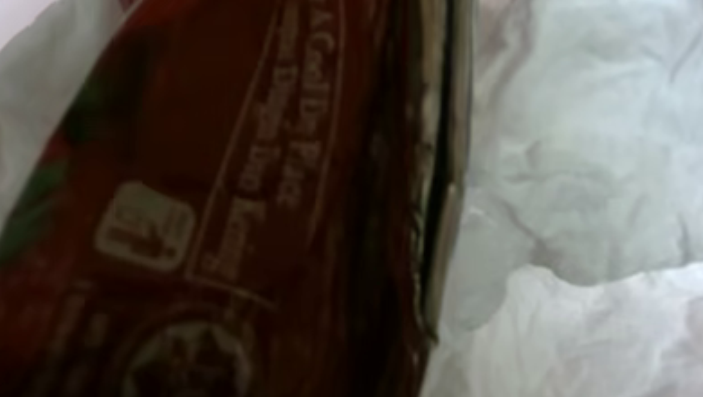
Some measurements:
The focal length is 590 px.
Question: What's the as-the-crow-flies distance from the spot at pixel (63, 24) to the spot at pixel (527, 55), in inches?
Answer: 3.0 inches

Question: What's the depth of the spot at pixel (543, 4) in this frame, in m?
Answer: 0.097 metres

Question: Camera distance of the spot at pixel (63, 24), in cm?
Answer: 9.1 centimetres

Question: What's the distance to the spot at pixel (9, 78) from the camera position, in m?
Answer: 0.089 metres

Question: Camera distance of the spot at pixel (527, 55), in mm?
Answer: 98 millimetres

